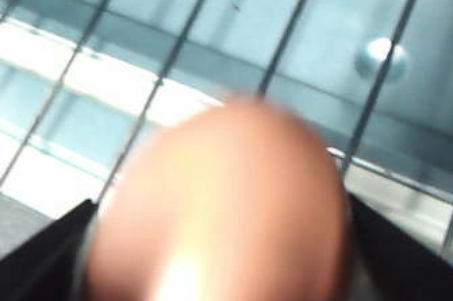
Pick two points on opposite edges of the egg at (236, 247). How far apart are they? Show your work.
True size: about 4.3 cm
Opposite edges: (89, 247), (350, 247)
Size in pixels = 350 - 89 = 261 px
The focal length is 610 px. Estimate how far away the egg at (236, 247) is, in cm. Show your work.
Depth = focal length * true size / size in pixels = 610 * 4.3 / 261 = 10.0 cm
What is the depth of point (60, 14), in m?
0.222
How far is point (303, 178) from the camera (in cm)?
10.3
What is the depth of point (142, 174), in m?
0.108
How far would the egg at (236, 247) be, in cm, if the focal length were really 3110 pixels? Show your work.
Depth = focal length * true size / size in pixels = 3110 * 4.3 / 261 = 51.2 cm
